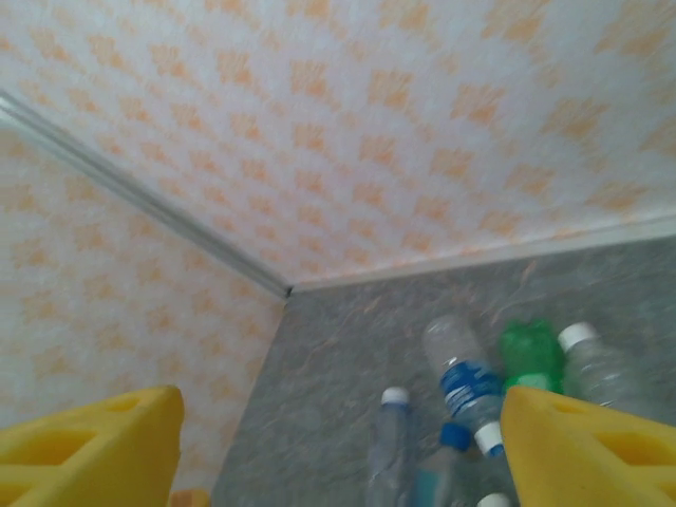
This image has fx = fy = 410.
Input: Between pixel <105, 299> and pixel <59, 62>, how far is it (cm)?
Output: around 39.7 cm
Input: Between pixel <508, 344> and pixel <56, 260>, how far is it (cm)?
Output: around 73.1 cm
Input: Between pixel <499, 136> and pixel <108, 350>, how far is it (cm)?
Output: around 73.0 cm
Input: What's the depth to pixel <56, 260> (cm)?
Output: around 71.0 cm
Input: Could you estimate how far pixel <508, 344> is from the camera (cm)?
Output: around 44.6 cm
